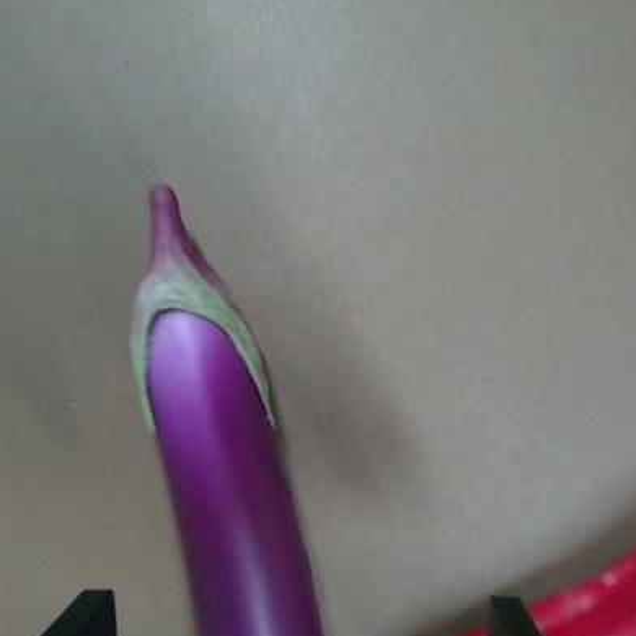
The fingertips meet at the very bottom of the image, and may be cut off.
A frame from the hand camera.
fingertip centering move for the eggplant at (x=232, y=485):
2.1 cm left, 3.5 cm up
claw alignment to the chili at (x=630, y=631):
9.7 cm right, 1.2 cm down
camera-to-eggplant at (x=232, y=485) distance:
17.8 cm
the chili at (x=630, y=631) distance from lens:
18.9 cm
